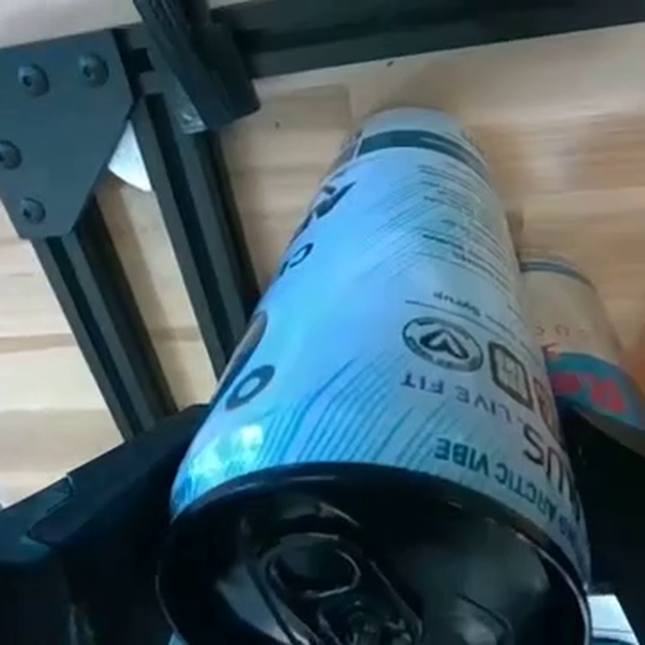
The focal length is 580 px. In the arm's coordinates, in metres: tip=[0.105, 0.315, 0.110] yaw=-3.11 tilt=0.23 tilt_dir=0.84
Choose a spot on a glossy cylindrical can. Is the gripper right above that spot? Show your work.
Glossy cylindrical can: at (378, 525)
Going straight down, the gripper lands at: (391, 429)
Gap right in the picture ≈ 0.001 m
Gap up in the picture ≈ 0.016 m, after correcting for the viewing angle (in raw pixels, the point is below the landing spot)
Picture right, in the arm's axes = (cos(yaw), sin(yaw)) = (cos(-3.11), sin(-3.11)) = (-1.000, -0.032)
Picture up, in the arm's axes = (-sin(yaw), cos(yaw)) = (0.032, -1.000)
Move = gap right * picture right + gap up * picture up = 0.001 * (-1.000, -0.032) + 0.016 * (0.032, -1.000) = (0.000, -0.016) m
Target = tip + move = (0.105, 0.315) + (0.000, -0.016) = (0.105, 0.299) m
Length of the move = sqrt(0.000^2 + (-0.016)^2) = 0.016 m
Lined up (within 0.02 m)? 0.016 < 0.02, so yes
